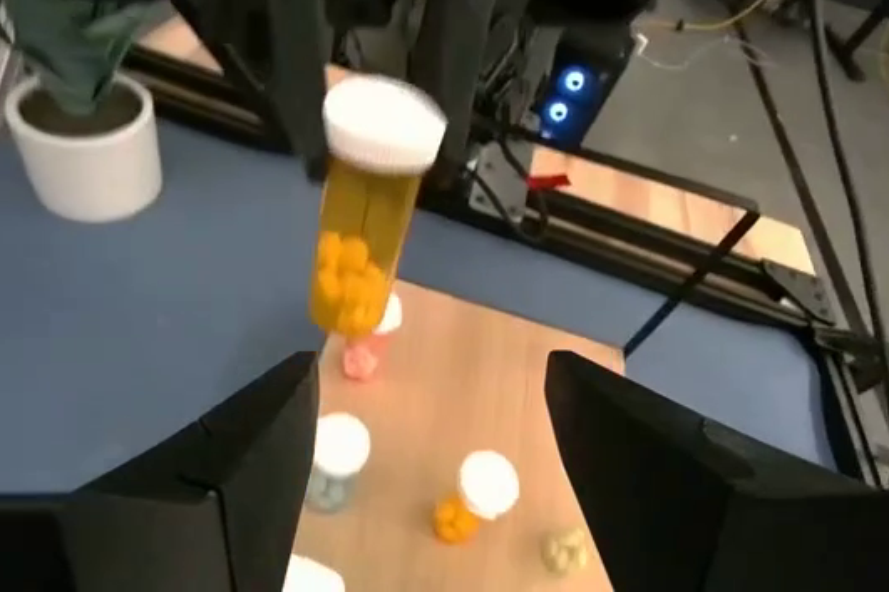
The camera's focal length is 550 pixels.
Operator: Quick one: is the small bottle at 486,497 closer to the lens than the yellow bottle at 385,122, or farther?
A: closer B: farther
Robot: B: farther
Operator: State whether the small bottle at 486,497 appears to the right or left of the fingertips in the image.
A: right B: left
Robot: A: right
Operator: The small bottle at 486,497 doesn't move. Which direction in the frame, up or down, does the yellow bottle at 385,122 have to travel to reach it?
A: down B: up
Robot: A: down
